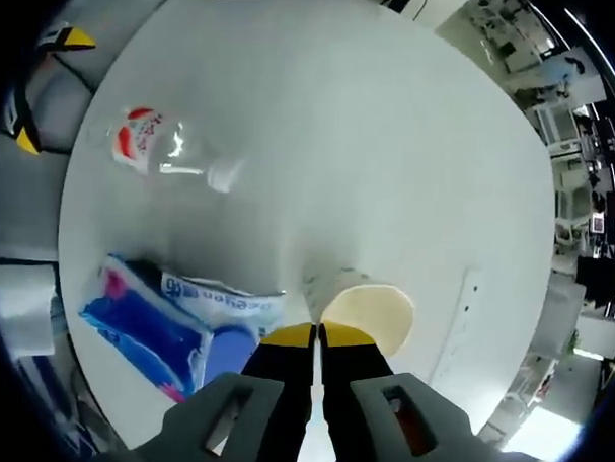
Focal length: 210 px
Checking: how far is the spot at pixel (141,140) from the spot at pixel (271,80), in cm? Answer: around 14.5 centimetres
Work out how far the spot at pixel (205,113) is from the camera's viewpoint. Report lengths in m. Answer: around 0.175 metres
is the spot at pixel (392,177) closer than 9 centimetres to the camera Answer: no
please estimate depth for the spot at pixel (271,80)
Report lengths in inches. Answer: around 7.3 inches
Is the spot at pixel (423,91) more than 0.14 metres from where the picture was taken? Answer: yes
